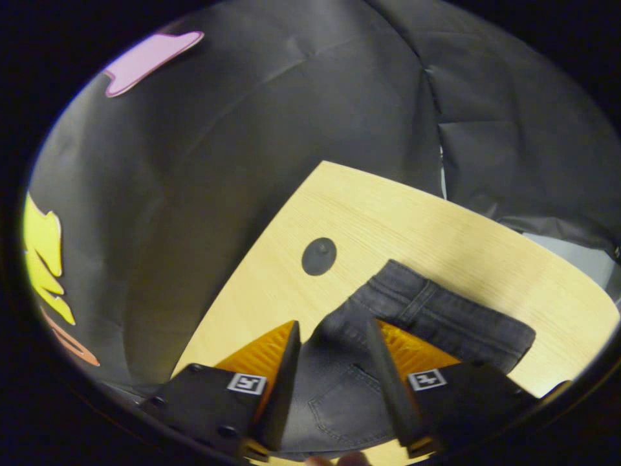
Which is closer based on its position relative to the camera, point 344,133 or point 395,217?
point 395,217

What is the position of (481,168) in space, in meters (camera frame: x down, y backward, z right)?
(-0.261, -0.498, 0.577)

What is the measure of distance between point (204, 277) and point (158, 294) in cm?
11.4

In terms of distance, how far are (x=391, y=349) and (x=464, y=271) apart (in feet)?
0.356

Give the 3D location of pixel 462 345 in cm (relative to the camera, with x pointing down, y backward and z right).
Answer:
(9.9, -10.5, 11.5)

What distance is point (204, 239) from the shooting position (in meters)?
0.332

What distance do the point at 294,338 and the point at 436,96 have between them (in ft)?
2.149

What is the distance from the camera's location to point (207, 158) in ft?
0.882

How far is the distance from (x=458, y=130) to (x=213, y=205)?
0.676m

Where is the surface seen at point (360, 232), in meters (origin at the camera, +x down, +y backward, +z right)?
(-0.001, -0.239, 0.059)

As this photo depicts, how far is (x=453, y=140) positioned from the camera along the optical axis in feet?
1.559

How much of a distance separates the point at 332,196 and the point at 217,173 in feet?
0.612

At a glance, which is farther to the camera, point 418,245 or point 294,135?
point 294,135

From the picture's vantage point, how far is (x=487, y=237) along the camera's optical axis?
5.45 inches

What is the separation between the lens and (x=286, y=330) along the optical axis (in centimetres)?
13.1

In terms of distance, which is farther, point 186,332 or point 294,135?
point 186,332

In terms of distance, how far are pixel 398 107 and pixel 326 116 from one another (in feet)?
0.569

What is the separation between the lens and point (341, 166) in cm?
32.9

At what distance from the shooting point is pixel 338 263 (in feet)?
0.781

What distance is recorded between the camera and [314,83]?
276mm

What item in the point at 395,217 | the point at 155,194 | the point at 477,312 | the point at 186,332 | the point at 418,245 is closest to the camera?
the point at 477,312

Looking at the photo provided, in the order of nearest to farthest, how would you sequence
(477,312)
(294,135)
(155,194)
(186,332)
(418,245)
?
(477,312) → (418,245) → (155,194) → (294,135) → (186,332)

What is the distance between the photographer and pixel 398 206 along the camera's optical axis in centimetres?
22.1
